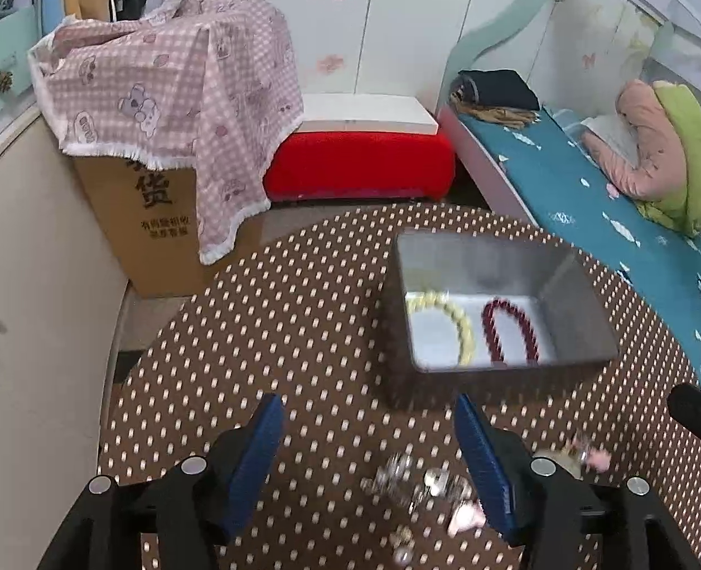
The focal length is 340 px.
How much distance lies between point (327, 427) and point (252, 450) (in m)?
0.126

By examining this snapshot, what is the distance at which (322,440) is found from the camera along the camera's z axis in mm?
194

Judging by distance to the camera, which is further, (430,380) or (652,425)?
(652,425)

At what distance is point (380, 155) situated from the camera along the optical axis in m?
1.221

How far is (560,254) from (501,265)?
4.9 centimetres

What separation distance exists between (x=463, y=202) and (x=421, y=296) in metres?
1.379

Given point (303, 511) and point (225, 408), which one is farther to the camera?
point (225, 408)

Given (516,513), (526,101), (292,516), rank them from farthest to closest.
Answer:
(526,101) > (292,516) > (516,513)

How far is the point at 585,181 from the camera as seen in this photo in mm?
1031

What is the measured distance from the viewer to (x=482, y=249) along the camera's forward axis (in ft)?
0.733

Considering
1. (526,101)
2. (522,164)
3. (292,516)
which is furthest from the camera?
(526,101)

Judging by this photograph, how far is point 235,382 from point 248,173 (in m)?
0.639

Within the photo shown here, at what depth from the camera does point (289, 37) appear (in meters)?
1.009

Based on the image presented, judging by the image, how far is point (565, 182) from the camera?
3.239ft

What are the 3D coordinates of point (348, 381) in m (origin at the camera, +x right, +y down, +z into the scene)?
(-0.002, 0.063, 0.220)

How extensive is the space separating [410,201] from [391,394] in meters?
1.337

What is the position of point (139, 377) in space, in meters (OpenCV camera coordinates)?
(-0.151, 0.062, 0.207)

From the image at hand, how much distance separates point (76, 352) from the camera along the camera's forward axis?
0.698 meters

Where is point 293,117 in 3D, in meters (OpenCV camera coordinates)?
(-0.206, -0.587, 1.101)

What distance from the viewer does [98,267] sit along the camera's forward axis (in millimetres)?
827

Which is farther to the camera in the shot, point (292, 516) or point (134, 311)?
point (134, 311)

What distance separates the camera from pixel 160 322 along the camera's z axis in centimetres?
103.8

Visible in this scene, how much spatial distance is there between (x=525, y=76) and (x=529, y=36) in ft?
0.724
